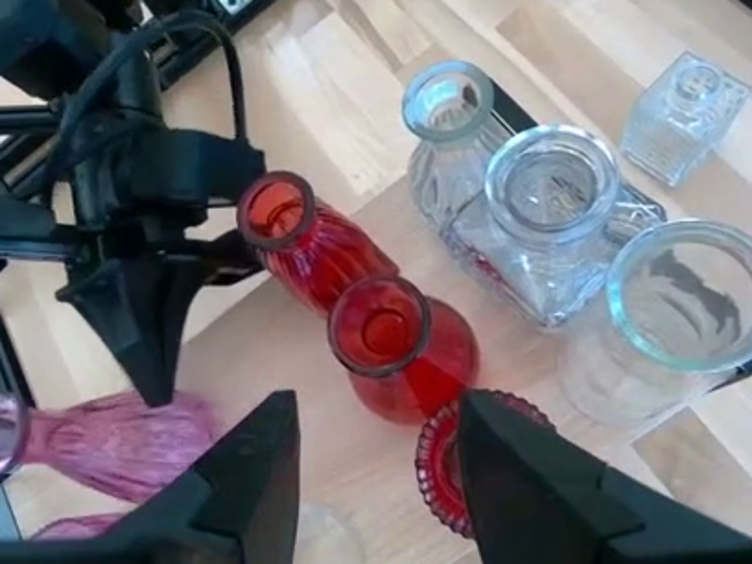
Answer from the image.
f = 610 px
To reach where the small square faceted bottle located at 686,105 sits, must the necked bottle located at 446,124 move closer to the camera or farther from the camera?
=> farther
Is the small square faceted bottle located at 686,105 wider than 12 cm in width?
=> no
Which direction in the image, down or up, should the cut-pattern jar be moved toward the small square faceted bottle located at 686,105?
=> up
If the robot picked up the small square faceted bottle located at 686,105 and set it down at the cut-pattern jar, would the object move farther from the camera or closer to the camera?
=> closer
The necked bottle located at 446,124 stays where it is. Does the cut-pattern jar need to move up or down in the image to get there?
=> up
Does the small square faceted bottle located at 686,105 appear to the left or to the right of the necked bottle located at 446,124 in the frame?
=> right
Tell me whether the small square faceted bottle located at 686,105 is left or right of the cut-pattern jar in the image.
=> right
